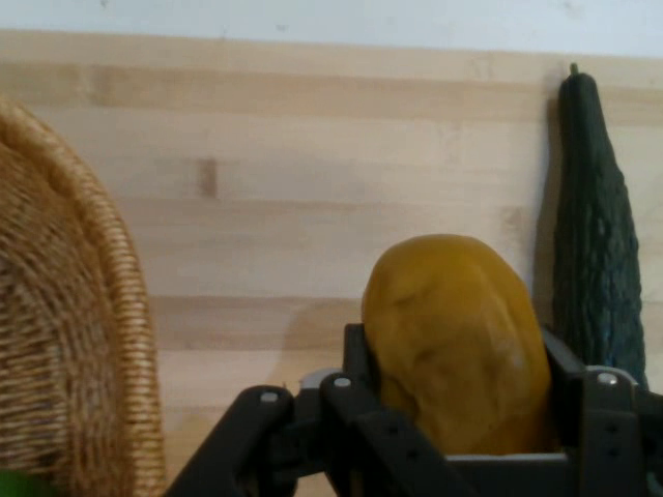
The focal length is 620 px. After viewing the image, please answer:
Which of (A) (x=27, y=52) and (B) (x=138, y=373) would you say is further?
(A) (x=27, y=52)

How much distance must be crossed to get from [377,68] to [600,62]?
0.120 meters

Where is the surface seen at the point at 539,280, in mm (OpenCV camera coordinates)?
(95, 15, 289)

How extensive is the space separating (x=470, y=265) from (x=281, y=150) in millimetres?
162

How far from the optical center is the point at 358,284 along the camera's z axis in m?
0.280

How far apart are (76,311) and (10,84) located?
12.5 centimetres

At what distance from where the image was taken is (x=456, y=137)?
0.312 m

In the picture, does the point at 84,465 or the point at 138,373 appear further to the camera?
the point at 84,465

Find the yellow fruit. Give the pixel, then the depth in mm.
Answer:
[456, 341], 150 mm

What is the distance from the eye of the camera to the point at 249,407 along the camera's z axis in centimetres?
12.8

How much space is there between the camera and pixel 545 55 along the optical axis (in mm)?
334

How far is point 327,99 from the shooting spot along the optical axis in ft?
1.025

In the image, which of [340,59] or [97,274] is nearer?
[97,274]

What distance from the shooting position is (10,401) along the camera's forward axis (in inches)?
9.69

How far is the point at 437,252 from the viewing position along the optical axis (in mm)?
164

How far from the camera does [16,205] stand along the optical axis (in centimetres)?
24.6

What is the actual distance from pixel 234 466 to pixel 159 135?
0.220 metres

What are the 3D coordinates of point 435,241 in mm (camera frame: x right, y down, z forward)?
(28, -2, 170)
